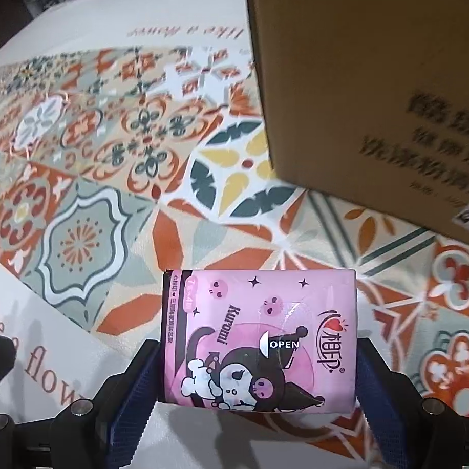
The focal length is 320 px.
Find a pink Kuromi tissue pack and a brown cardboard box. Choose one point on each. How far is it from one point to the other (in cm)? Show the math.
Pink Kuromi tissue pack: at (250, 341), depth ~ 10.2 cm
Brown cardboard box: at (431, 87), depth ~ 9.3 cm
Difference in the image plane ~ 11.4 cm
Depth difference = 10.2 - 9.3 = 0.9 cm
Total distance = sqrt(difference in the image plane**2 + depth difference**2) = sqrt(11.4**2 + 0.9**2) = 11.4 cm
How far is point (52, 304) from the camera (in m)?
0.190
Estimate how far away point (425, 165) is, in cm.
13.1
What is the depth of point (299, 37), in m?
0.098
